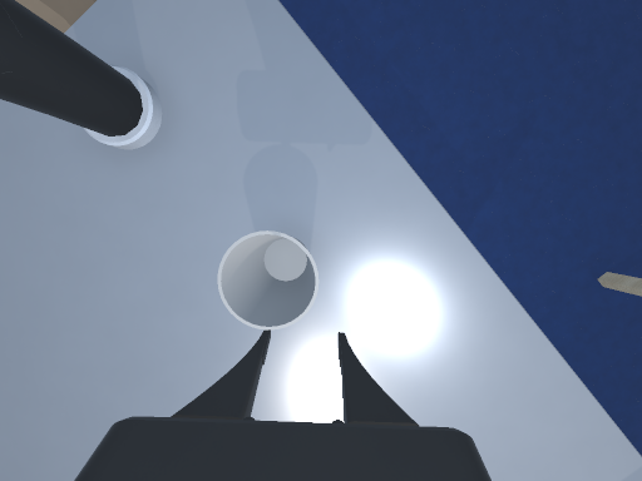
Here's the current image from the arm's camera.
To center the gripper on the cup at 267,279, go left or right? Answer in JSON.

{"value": "left"}

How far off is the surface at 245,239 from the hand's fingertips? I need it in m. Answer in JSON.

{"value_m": 0.098}

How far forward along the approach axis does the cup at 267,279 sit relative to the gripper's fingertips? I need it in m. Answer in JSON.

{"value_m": 0.141}

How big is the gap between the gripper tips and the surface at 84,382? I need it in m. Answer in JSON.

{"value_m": 0.386}

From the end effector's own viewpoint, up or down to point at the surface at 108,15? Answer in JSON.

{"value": "up"}

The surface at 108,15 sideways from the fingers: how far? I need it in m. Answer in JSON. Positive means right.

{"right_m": -0.245}

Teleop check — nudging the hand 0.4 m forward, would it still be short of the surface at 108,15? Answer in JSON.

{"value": false}

